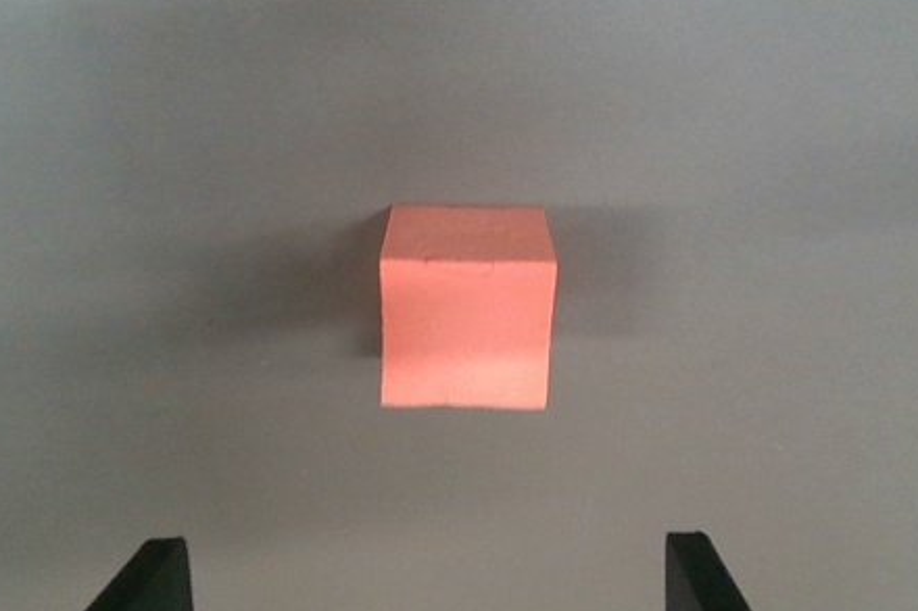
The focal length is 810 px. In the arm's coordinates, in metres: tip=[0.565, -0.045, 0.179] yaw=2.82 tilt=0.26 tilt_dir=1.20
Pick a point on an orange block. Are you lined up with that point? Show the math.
Orange block: at (466, 272)
Going straight down, the gripper lands at: (453, 283)
Error right in the picture ~ 0.005 m
Error up in the picture ~ 0.004 m
Picture right, in the arm's axes = (cos(yaw), sin(yaw)) = (cos(2.82), sin(2.82)) = (-0.949, 0.316)
Picture up, in the arm's axes = (-sin(yaw), cos(yaw)) = (-0.316, -0.949)
Move = error right * picture right + error up * picture up = 0.005 * (-0.949, 0.316) + 0.004 * (-0.316, -0.949) = (-0.006, -0.002) m
Target = tip + move = (0.565, -0.045) + (-0.006, -0.002) = (0.559, -0.047) m
Length of the move = sqrt((-0.006)**2 + (-0.002)**2) = 0.006 m
Lined up (within 0.02 m)? 0.006 < 0.02, so yes
